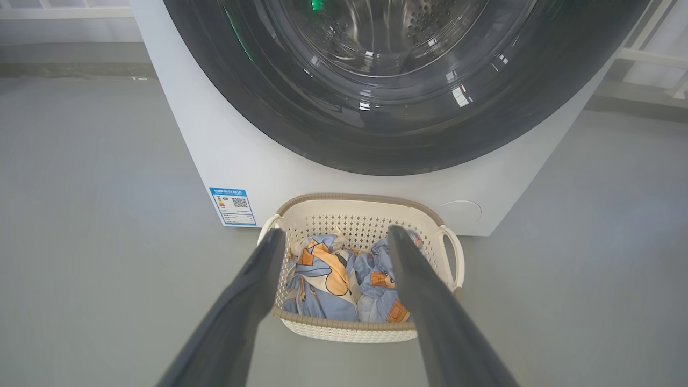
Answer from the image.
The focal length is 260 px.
How much distance separates the camera from the drum at (377, 32)? Round it.
=> Roughly 33 centimetres.
The spot at pixel (119, 87): how much farther than the spot at pixel (408, 59)? Round it.
=> About 59 centimetres further away.
camera to the washing machine door at (269, 107) distance pls
Round it.
=> 32 centimetres or so.
Assess if the spot at pixel (496, 88) is at a larger distance from the camera than the spot at pixel (614, 286). (Y/N)
=> N
Let me know the depth of the spot at pixel (181, 51). Round it.
=> It's roughly 30 centimetres from the lens.
